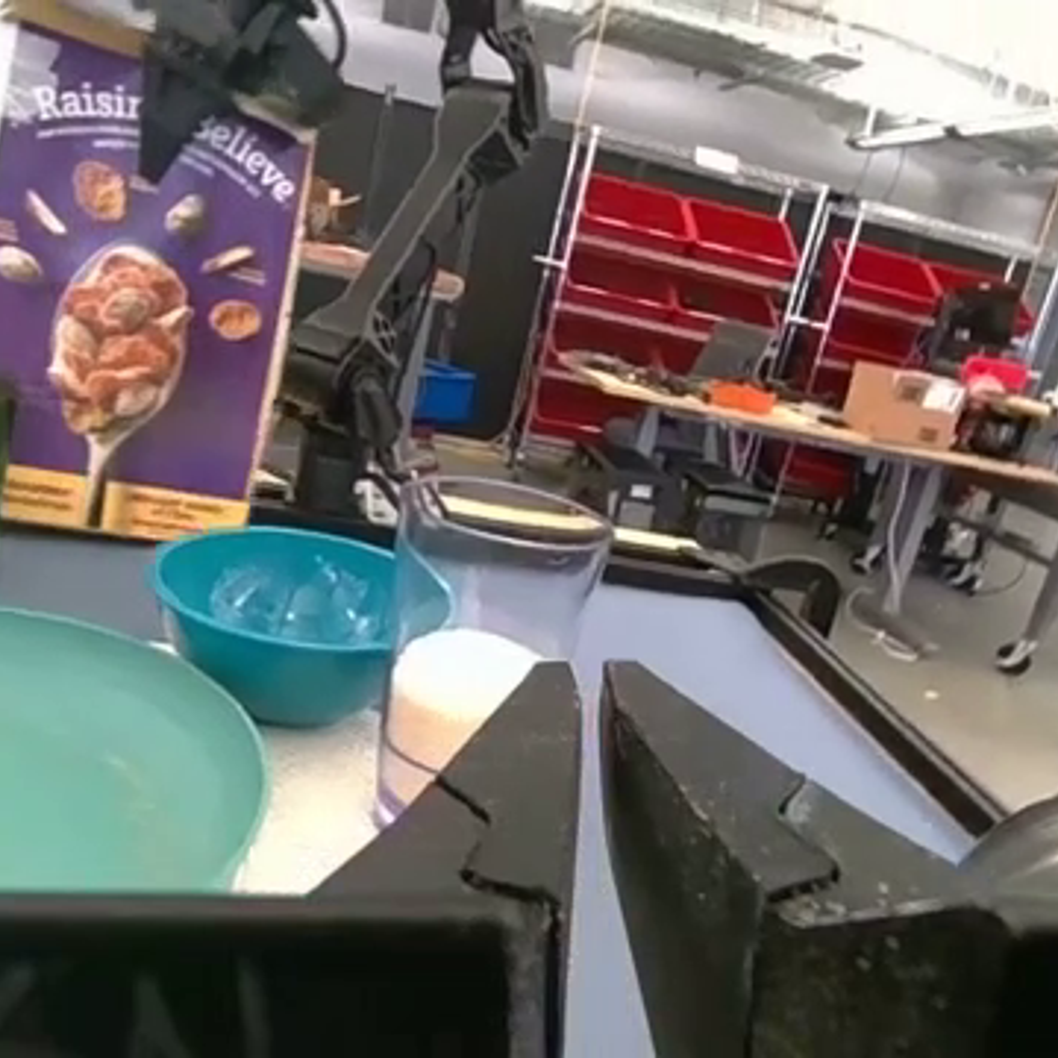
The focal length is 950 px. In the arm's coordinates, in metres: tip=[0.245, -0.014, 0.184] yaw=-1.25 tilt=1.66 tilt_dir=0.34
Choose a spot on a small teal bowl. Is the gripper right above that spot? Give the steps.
Small teal bowl: at (304, 680)
Spot straight below the gripper: below the picture
Error right in the picture ~ -0.064 m
Error up in the picture ~ 0.278 m
Picture right, in the arm's axes = (cos(yaw), sin(yaw)) = (cos(-1.25), sin(-1.25)) = (0.315, -0.949)
Picture up, in the arm's axes = (-sin(yaw), cos(yaw)) = (0.949, 0.315)
Move = error right * picture right + error up * picture up = -0.064 * (0.315, -0.949) + 0.278 * (0.949, 0.315) = (0.244, 0.148) m
Goal = tip + move = (0.245, -0.014) + (0.244, 0.148) = (0.489, 0.134) m
Distance to move = sqrt(0.244**2 + 0.148**2) = 0.285 m
Lined up (within 0.02 m)? 0.285 >= 0.02, so no
